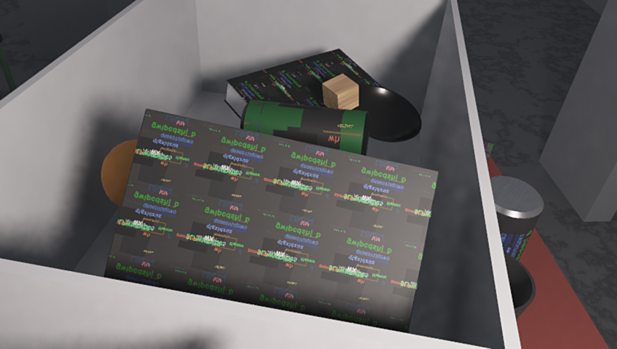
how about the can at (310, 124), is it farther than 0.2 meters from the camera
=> Yes
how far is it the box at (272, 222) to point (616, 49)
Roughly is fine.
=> 2.00 meters
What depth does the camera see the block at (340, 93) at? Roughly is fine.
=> 0.56 meters
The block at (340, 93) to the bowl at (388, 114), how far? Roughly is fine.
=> 0.10 meters
